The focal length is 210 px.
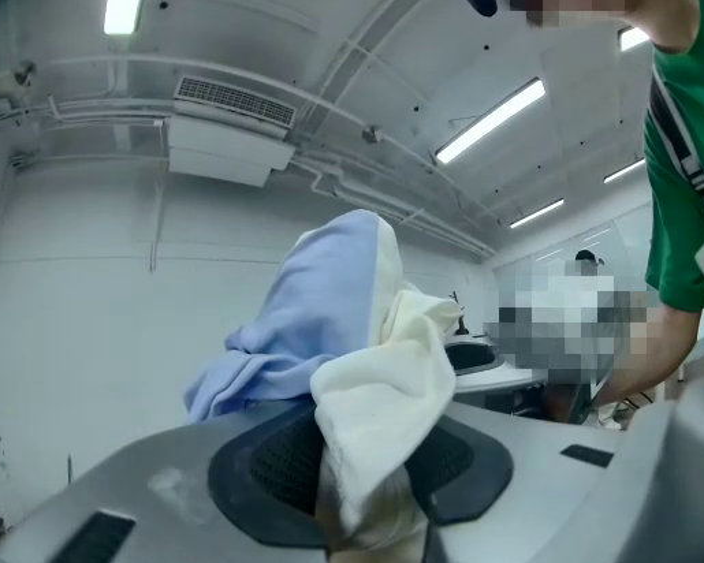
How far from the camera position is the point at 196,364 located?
3.908 feet

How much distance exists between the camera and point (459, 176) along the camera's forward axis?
10.674 feet

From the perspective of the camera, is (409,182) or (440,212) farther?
(440,212)

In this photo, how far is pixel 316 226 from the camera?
2.301 meters

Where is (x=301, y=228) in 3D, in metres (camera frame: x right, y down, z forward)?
(-0.540, -0.567, 2.163)

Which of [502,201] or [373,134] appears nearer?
[373,134]

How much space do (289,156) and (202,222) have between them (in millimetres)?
931

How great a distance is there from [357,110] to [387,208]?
118.4cm

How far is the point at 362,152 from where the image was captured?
249.2cm

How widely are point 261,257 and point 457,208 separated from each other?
3758 millimetres

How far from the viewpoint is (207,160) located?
1.361 metres

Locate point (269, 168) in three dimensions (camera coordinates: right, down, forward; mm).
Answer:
(-719, -1000, 1647)

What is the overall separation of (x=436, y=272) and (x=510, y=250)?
2748 millimetres

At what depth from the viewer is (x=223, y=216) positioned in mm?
1687

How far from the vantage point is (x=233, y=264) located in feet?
5.287

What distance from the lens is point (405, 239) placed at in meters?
3.242

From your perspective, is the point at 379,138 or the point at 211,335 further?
the point at 379,138

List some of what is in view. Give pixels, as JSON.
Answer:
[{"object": "pale blue garment", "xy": [309, 312]}]
